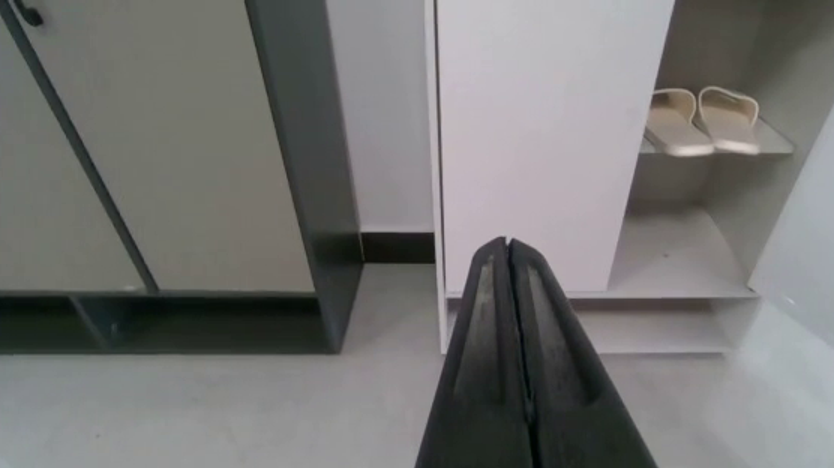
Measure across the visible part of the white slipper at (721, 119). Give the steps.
Physical span ~ 7.5 cm
Edges: (698, 116), (753, 123)
Span in pixels = sqrt((753 - 698)**2 + (123 - 116)**2) = 55 px
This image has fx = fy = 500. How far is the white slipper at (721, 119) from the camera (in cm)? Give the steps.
Depth = focal length * physical span / span in pixels = 500 * 7.5 / 55 = 68.2 cm
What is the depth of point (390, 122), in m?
0.86
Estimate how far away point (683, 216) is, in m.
0.91
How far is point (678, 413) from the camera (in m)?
0.79
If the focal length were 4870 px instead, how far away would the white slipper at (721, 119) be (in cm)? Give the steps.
Depth = focal length * physical span / span in pixels = 4870 * 7.5 / 55 = 664.1 cm
